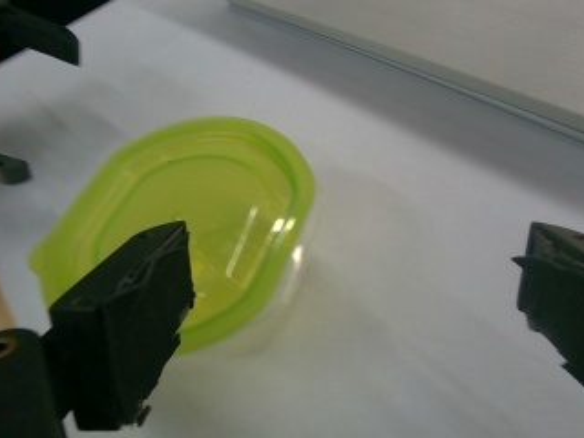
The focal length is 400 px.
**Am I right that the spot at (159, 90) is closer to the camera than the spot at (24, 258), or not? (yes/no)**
no

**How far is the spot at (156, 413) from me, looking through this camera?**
0.18 m

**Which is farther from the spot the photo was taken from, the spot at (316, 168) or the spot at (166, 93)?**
the spot at (166, 93)

